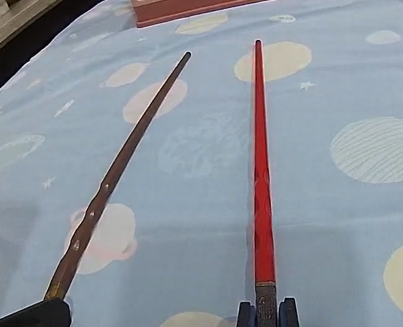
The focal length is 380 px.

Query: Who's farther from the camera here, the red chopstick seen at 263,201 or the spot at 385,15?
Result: spot at 385,15
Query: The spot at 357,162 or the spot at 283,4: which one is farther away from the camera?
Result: spot at 283,4
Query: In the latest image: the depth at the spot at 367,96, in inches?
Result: 7.6
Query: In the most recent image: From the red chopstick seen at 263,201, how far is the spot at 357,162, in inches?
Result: 1.9
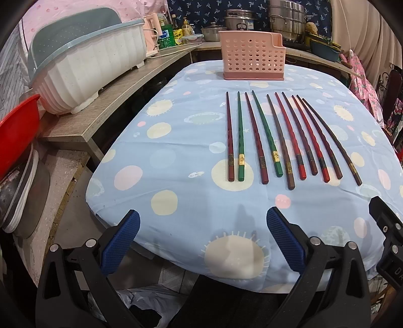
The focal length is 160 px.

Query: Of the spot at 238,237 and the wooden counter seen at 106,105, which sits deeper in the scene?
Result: wooden counter seen at 106,105
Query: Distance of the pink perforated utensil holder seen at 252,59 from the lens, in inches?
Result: 13.1
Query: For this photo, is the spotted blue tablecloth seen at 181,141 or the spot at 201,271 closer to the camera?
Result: spot at 201,271
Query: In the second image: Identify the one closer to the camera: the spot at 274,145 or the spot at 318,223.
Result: spot at 318,223
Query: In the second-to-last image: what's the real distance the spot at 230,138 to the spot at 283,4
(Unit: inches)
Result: 7.5
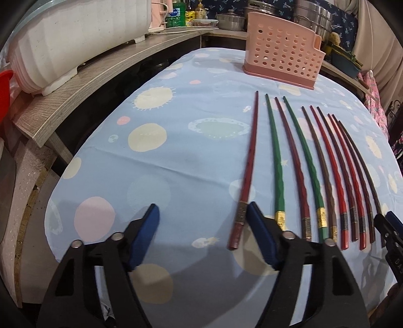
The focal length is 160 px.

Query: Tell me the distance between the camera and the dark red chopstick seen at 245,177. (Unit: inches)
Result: 5.5
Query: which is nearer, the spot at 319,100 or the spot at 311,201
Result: spot at 311,201
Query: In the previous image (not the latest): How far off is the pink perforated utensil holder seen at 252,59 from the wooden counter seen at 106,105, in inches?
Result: 14.8
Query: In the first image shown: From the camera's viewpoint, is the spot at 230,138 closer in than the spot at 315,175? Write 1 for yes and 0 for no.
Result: 0
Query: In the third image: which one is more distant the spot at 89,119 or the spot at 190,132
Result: spot at 89,119
